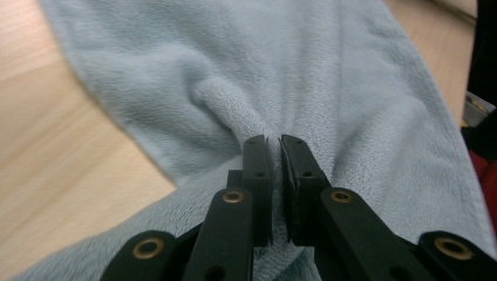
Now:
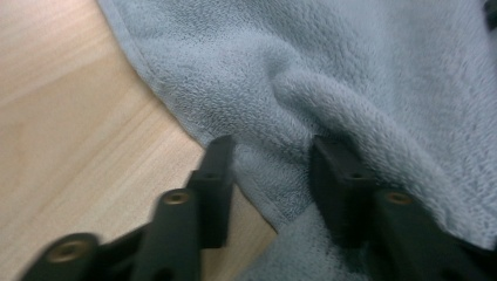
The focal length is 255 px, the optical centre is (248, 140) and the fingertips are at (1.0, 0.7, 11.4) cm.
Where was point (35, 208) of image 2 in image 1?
out of view
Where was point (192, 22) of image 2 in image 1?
[129, 38]
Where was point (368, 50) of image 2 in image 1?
[265, 57]
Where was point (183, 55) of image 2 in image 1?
[116, 63]
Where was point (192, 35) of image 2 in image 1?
[128, 49]
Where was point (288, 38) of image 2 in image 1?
[208, 53]
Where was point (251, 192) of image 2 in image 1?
[167, 169]
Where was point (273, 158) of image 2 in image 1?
[187, 144]
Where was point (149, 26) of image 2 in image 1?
[92, 41]
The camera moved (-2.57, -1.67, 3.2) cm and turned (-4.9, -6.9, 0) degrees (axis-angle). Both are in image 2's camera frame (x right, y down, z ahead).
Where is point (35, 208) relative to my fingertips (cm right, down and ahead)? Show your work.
Same point in image 1: out of view, so can't triangulate
Depth by eye ≈ 9.7 cm
Right of the camera = (x − centre x) × depth ÷ focal length = (35 − 248) × 9.7 ÷ 255 = -8.1 cm
Down from the camera = (y − centre y) × depth ÷ focal length = (208 − 140) × 9.7 ÷ 255 = 2.6 cm
Offset = (right, down, depth) − fingertips = (-8.1, 2.6, 9.7) − (1.0, 0.7, 11.4) = (-9.1, 1.9, -1.7) cm
Between the fingers? no
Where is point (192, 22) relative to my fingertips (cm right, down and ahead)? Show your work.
Same point in image 1: (129, 38)
Lens distortion: small
Without the rotation = (129, 38) rotated by (4.9, 6.9, 0) degrees = (161, 17)
Shift in x = 161 − 192 = -31 px
Pixels from centre = 161 − 248 = -87 px
Depth = (focal length × move right − pixels from centre × move ahead) ÷ shift = (255 × (-2.57) − (-87) × 3.2) ÷ (-31) = (-655.35 − (-278.4)) ÷ (-31) = -376.95 ÷ (-31) = 12.2 cm
Right of the camera = (x − centre x) × depth ÷ focal length = (192 − 248) × 12.2 ÷ 255 = -2.7 cm
Down from the camera = (y − centre y) × depth ÷ focal length = (22 − 140) × 12.2 ÷ 255 = -5.6 cm
Offset = (right, down, depth) − fingertips = (-2.7, -5.6, 12.2) − (1.0, 0.7, 11.4) = (-3.7, -6.3, 0.8) cm
Between the fingers? no
